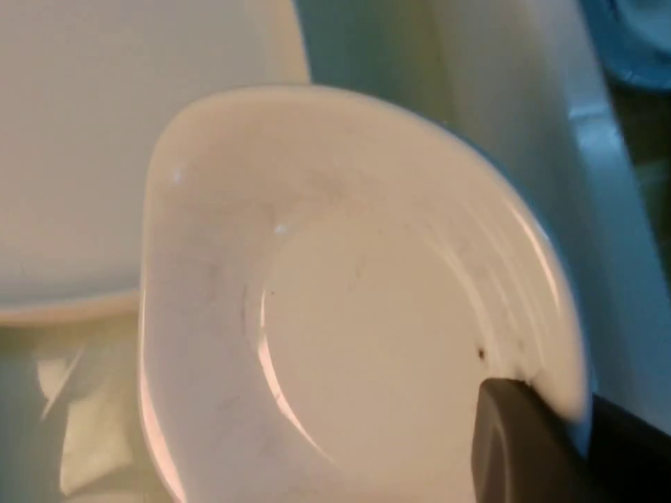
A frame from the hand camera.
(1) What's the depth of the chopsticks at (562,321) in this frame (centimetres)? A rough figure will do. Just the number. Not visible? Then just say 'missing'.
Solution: missing
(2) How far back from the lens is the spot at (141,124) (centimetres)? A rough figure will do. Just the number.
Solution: 33
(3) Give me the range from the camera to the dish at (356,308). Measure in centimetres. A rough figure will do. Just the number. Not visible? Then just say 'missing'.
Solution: 16
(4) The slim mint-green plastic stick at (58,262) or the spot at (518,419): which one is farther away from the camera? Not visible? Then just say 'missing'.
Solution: missing
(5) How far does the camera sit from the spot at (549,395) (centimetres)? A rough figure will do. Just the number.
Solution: 11
